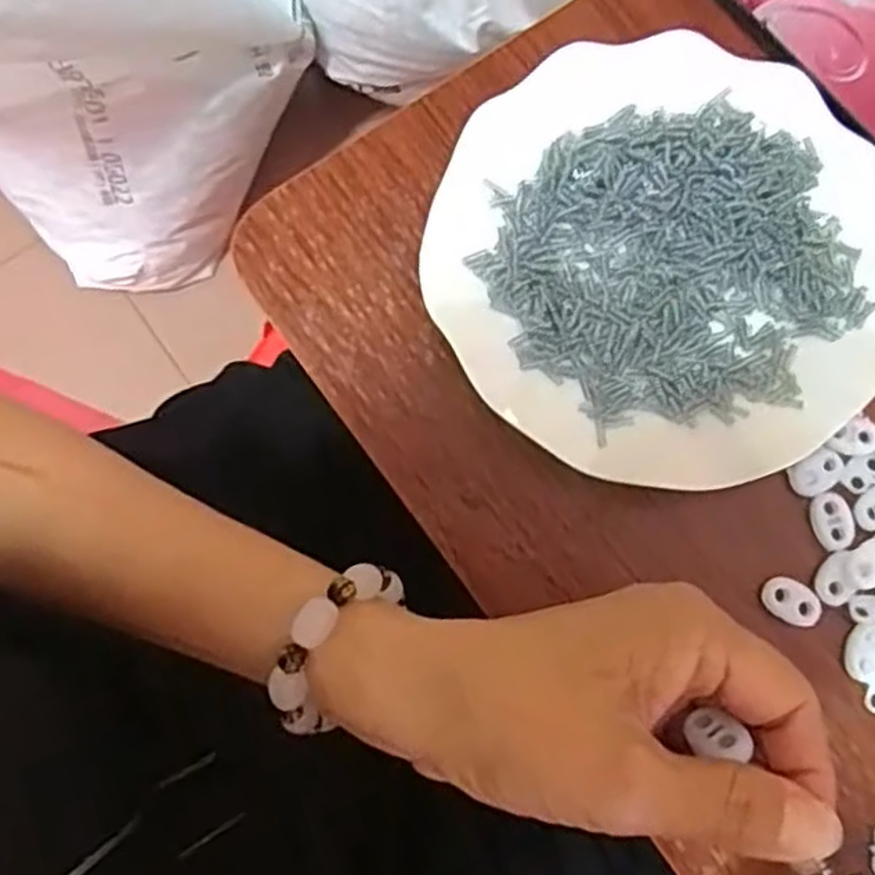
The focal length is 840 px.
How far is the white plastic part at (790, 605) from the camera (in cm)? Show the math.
Edges: (761, 587), (820, 617)
Actual size: about 2.6 cm
Size in the image = sqrt((820 - 761)^2 + (617 - 587)^2) = 66 px
Depth = focal length * actual size / size in the image = 840 * 2.6 / 66 = 33.1 cm
